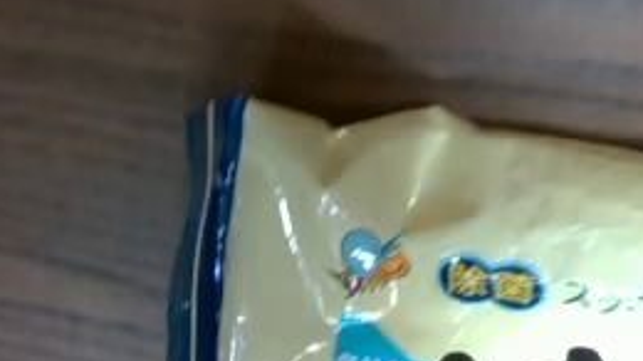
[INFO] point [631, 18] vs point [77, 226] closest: Point [631, 18].
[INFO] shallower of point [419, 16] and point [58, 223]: Point [419, 16].
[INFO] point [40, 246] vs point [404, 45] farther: Point [40, 246].
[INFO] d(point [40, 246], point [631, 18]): 12.8 cm.
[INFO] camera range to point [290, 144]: 14.0 cm.
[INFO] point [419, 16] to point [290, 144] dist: 3.6 cm.
